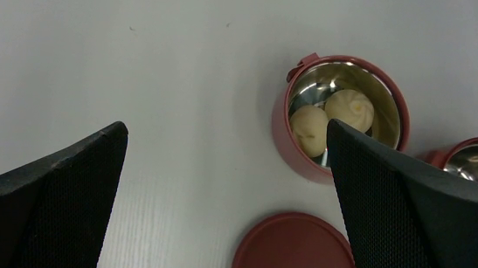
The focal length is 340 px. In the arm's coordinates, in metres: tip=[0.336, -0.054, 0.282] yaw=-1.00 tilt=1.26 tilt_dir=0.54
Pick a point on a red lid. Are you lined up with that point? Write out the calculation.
Red lid: pixel (293, 253)
Spot straight below the gripper: (205, 186)
Gap right in the image ≈ 0.097 m
Gap up in the image ≈ -0.072 m
Image right, in the arm's axes = (cos(yaw), sin(yaw)) = (cos(-1.00), sin(-1.00)) = (0.540, -0.841)
Image up, in the arm's axes = (-sin(yaw), cos(yaw)) = (0.841, 0.540)
Move = gap right × image right + gap up × image up = 0.097 × (0.540, -0.841) + (-0.072) × (0.841, 0.540) = (-0.008, -0.120) m
Goal = tip + move = (0.336, -0.054) + (-0.008, -0.120) = (0.328, -0.174) m
Length of the move = √((-0.008)² + (-0.120)²) = 0.120 m
Lined up (within 0.02 m)? 0.120 ≥ 0.02, so no
